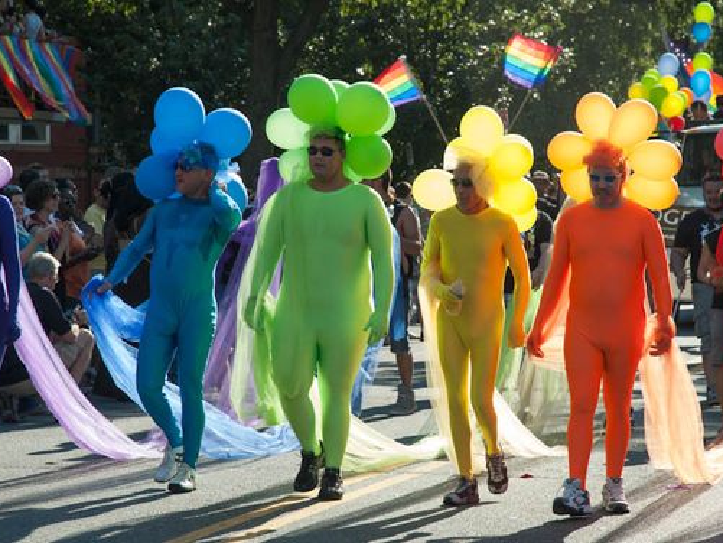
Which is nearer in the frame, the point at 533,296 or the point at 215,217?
the point at 215,217

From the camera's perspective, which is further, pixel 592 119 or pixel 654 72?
pixel 654 72

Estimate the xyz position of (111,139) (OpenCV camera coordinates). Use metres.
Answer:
(-4.66, -2.46, 64.76)

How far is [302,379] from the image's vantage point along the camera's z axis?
56.8 feet

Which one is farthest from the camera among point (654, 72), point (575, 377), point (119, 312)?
point (654, 72)

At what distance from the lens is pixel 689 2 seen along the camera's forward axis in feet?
228

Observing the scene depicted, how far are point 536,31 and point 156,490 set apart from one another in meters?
61.1

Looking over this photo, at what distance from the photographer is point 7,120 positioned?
52.6 meters

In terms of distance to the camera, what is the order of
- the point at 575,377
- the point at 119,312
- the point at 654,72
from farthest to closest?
the point at 654,72 → the point at 119,312 → the point at 575,377

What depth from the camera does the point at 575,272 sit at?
54.8ft

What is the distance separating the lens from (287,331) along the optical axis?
17.4m

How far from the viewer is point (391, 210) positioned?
91.8 ft

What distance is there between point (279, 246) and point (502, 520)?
230 cm

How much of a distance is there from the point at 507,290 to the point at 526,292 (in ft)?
25.2

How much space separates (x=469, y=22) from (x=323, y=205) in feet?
198

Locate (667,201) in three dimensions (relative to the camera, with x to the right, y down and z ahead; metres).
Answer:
(1.53, -0.35, 17.36)

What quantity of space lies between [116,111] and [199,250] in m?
46.4

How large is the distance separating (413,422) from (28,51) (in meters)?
25.7

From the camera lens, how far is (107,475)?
1942 centimetres

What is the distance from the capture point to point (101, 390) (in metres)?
27.7

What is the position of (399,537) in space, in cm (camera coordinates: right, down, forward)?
(17, 117, 1527)

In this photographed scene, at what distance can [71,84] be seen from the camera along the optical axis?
5117cm
